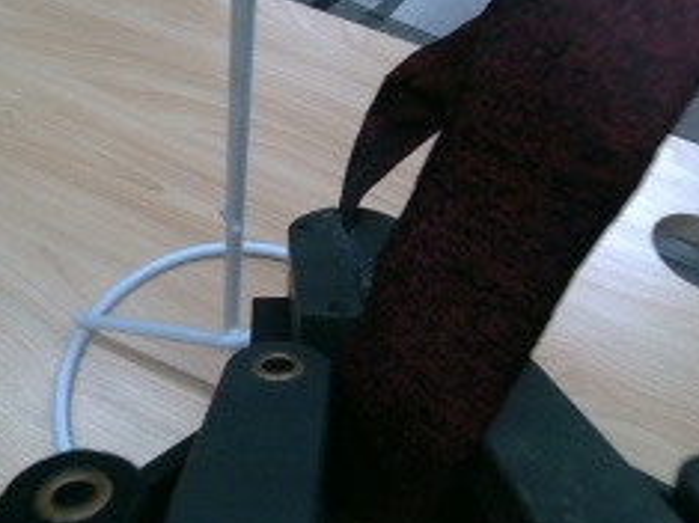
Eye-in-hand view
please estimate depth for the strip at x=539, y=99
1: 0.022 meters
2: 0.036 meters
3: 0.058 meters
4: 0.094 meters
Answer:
3
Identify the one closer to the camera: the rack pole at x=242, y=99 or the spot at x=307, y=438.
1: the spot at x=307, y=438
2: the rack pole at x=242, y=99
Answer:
1
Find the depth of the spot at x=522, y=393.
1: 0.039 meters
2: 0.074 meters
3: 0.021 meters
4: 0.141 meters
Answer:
2
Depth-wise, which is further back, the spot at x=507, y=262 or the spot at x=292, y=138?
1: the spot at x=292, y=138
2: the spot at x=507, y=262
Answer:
1
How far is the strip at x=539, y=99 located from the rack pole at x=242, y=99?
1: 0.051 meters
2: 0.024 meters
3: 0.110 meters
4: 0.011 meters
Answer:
3
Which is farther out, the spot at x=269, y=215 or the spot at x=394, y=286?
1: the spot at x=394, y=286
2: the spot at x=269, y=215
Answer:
2
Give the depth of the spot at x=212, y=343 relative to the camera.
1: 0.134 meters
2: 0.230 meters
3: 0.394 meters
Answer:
2
